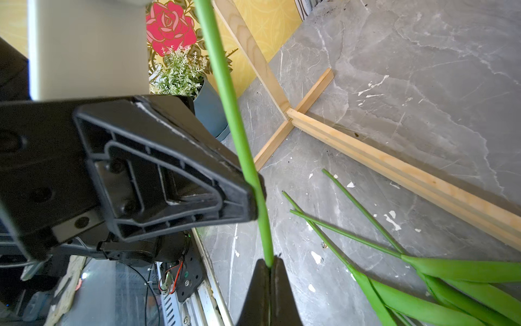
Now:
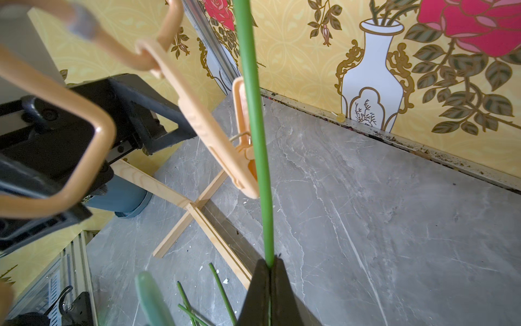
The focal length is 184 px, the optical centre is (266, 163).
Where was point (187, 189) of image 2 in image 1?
[276, 108]
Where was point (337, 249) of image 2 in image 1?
out of view
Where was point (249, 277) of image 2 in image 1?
[398, 169]
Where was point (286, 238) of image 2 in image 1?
[444, 128]
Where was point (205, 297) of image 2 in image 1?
[323, 203]
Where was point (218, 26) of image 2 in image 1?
out of view
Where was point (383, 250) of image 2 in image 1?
out of view
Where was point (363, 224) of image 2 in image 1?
out of view
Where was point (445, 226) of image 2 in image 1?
out of view
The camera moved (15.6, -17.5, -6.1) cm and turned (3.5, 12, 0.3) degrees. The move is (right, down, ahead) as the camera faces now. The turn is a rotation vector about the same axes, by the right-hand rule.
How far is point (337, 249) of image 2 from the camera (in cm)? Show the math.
In image 1: out of view, so can't triangulate
Depth by eye ≈ 33.9 cm
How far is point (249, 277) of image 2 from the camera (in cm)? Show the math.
In image 1: (398, 169)
Lens distortion: small, but non-square pixels can throw off triangulation
Depth by eye ≈ 34.3 cm
